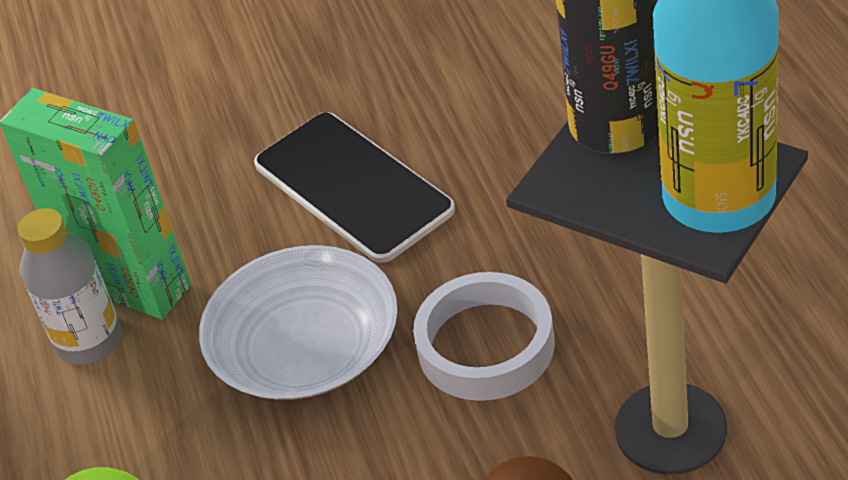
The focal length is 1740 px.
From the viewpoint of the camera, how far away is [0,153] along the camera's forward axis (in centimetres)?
140.3

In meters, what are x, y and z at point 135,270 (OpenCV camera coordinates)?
(-0.202, 0.021, 1.221)

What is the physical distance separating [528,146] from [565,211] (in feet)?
1.253

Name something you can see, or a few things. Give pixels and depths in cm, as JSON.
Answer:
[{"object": "bottle", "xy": [67, 289], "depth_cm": 118.0}]

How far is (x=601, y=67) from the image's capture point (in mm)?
922

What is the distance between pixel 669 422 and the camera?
1100 millimetres

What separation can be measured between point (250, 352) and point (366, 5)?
1.258 feet

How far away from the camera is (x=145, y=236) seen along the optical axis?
3.950 feet

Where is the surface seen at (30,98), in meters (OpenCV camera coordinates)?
(-0.267, -0.096, 1.183)

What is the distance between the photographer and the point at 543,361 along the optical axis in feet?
3.826

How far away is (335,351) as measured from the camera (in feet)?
3.952

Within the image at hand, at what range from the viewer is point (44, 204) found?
1.221 metres

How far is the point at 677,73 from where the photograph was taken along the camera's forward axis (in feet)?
2.797

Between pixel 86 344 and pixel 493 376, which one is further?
pixel 86 344

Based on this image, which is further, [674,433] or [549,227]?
[549,227]

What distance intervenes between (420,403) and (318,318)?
0.355ft

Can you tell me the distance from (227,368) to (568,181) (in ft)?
1.098
